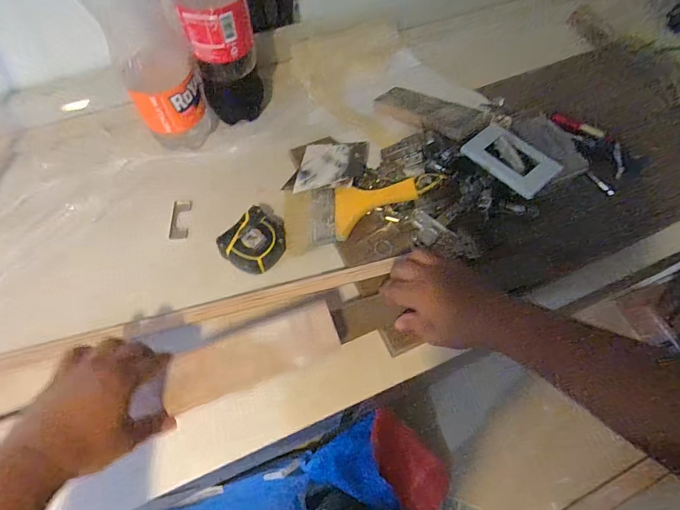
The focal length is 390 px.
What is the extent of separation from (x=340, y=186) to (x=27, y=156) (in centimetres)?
49.7

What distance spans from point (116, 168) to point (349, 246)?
14.90 inches

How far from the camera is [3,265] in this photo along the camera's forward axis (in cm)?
51.8

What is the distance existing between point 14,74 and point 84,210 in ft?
0.719

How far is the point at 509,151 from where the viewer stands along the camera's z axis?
551 millimetres

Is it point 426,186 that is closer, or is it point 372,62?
point 426,186

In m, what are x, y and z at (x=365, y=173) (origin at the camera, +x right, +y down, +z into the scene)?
(0.037, -0.119, 0.567)

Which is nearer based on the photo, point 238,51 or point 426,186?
point 426,186

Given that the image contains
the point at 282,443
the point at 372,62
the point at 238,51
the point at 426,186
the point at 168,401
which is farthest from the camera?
the point at 282,443

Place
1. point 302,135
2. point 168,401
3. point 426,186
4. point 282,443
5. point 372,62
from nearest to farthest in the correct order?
1. point 168,401
2. point 426,186
3. point 302,135
4. point 372,62
5. point 282,443

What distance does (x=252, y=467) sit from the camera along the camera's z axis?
3.806 ft

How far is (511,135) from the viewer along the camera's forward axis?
21.97 inches

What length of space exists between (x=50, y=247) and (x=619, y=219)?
0.832m

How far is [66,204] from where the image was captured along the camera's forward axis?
56.1cm

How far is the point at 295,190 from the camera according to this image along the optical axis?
545mm

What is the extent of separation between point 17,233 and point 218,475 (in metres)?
0.914

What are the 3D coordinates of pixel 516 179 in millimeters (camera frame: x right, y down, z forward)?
(243, -104, 534)

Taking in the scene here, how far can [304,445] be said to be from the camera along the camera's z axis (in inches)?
45.77

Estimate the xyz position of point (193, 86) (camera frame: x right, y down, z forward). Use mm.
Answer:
(-205, -236, 544)

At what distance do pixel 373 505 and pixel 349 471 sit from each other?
0.106 m

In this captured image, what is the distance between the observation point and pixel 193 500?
113.8 cm

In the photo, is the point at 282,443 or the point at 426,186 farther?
the point at 282,443

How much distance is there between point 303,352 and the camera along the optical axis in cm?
41.6
